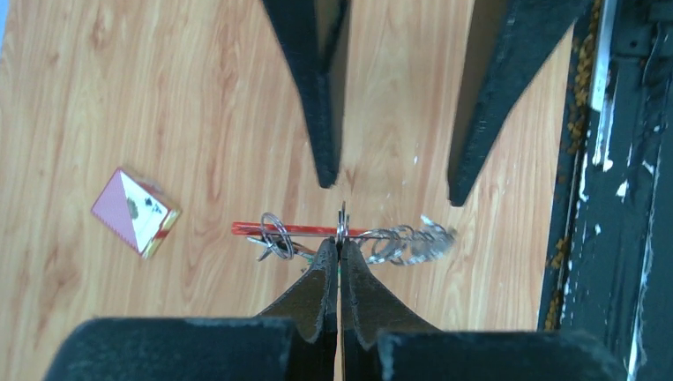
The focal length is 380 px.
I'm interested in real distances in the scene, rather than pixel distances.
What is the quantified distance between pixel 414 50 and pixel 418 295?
0.258m

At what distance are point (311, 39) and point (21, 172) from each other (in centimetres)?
57.5

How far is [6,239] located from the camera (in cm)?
50.0

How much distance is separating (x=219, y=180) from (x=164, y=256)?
112 millimetres

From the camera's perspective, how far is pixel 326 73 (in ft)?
0.345

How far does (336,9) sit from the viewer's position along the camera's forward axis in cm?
10.9

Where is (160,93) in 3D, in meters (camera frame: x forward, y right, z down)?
(0.470, -0.215, -0.118)

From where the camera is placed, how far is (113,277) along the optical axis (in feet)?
1.519

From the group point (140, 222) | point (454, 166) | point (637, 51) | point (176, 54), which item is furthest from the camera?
point (176, 54)

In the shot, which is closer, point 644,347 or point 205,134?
point 644,347

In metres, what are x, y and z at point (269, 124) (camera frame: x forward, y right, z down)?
(0.437, -0.076, -0.074)

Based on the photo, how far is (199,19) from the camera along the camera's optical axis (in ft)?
1.531

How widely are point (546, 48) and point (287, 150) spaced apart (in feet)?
1.164

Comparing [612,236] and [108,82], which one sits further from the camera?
[108,82]

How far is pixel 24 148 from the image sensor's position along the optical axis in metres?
0.506

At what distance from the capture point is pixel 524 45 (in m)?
0.092

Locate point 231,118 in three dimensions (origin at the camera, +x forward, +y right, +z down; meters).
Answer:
(0.447, -0.121, -0.083)

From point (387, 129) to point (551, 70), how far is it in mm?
173

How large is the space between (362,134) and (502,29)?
1.062 feet

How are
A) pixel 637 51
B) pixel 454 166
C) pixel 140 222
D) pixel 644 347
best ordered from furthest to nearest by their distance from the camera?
pixel 140 222, pixel 637 51, pixel 644 347, pixel 454 166

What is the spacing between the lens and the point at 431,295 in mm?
385

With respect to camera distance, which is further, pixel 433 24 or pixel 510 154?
pixel 433 24

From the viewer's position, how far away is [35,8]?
51.9 cm
